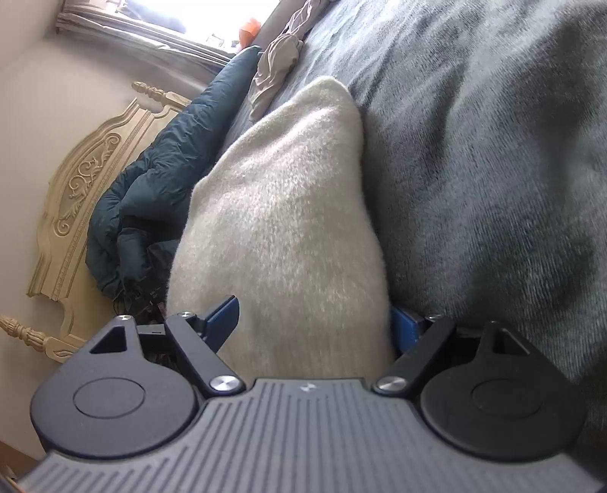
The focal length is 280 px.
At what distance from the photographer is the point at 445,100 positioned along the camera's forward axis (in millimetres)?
146

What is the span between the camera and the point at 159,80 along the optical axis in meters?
1.813

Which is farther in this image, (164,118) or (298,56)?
(164,118)

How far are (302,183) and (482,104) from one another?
4.42 inches

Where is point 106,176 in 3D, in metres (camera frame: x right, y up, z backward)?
(-1.116, 0.342, -1.246)

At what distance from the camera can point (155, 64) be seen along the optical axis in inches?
71.51

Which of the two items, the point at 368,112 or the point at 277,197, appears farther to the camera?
the point at 368,112

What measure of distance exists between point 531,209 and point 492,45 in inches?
4.53

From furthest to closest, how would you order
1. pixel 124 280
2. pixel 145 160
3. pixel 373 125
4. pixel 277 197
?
pixel 145 160
pixel 124 280
pixel 373 125
pixel 277 197

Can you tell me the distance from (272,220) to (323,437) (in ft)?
0.392

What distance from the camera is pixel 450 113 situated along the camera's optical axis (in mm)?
140

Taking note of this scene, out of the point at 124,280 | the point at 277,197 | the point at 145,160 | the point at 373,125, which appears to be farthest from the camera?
the point at 145,160

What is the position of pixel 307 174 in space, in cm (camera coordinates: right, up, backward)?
(0.1, 3.6, -15.4)

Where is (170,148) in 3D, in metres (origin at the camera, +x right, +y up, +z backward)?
(-0.550, 0.362, -1.005)

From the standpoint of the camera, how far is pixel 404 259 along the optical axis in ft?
0.480

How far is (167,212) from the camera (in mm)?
929

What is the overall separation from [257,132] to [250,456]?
22.7cm

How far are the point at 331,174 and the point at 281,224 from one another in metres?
0.040

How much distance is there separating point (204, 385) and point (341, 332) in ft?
0.215

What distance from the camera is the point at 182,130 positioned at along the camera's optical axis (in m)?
1.031

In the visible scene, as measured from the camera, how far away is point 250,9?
6.422 feet

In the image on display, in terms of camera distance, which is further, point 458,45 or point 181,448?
point 458,45

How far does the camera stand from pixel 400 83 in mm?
192
